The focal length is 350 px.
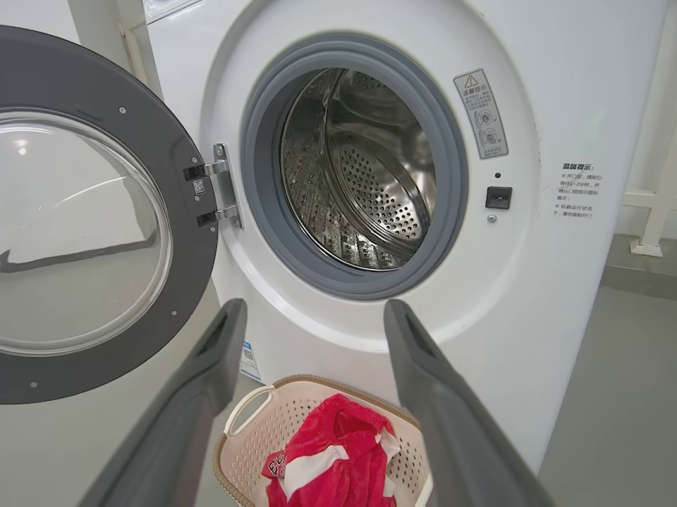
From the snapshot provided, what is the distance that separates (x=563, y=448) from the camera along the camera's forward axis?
2.058 feet

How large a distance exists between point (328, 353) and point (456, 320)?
0.784 feet

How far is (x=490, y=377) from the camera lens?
0.446m

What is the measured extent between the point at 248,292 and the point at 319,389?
228mm

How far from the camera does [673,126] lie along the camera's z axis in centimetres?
104.6

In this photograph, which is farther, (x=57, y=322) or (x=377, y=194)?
(x=377, y=194)

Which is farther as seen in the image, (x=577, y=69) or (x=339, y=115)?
(x=339, y=115)

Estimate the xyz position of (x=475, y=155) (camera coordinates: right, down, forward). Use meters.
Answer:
(0.142, -0.101, 0.385)

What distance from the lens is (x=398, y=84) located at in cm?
39.2

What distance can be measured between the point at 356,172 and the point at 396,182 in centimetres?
11.0

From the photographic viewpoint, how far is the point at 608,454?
61.3cm

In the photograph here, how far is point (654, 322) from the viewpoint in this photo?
0.948 m

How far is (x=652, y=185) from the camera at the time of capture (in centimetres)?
111.7

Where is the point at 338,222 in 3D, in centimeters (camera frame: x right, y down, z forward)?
(-0.5, -7.6, 88.0)

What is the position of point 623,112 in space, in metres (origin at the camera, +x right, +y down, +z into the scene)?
(0.226, -0.112, 0.298)

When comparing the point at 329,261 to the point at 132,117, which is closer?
the point at 132,117

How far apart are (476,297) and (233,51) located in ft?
1.533

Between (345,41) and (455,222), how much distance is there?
242mm

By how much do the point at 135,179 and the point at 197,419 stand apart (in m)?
0.499

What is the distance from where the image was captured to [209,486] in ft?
1.810

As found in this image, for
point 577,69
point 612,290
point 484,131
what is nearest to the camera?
point 577,69

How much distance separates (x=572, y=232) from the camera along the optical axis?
1.132 ft

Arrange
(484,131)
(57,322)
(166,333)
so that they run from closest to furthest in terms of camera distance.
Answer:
(484,131)
(57,322)
(166,333)
